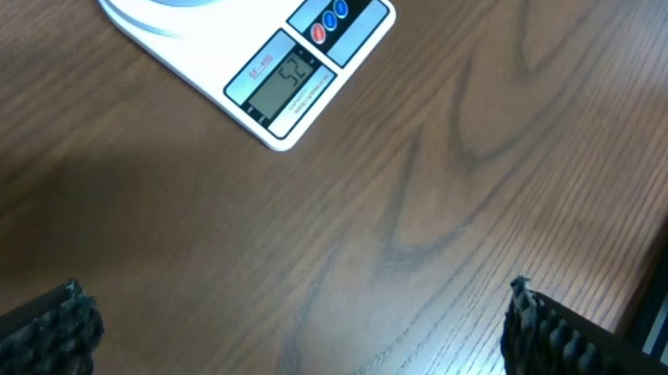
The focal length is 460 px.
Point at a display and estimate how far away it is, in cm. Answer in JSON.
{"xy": [288, 78], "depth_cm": 33.3}
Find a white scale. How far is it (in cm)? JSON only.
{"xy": [237, 42], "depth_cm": 33.1}
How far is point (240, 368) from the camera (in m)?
0.293
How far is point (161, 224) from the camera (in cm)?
31.2
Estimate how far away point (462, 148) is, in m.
0.355
